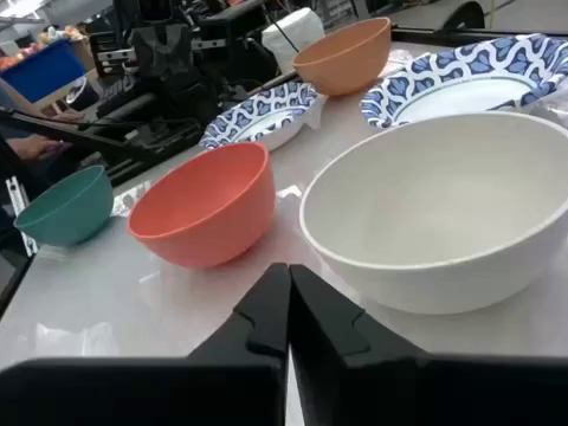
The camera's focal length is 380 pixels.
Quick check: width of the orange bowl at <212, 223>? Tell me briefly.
Somewhere near 0.123 m.

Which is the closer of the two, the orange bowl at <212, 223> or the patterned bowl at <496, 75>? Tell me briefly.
The orange bowl, it seems.

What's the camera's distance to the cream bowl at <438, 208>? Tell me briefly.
0.265 m.

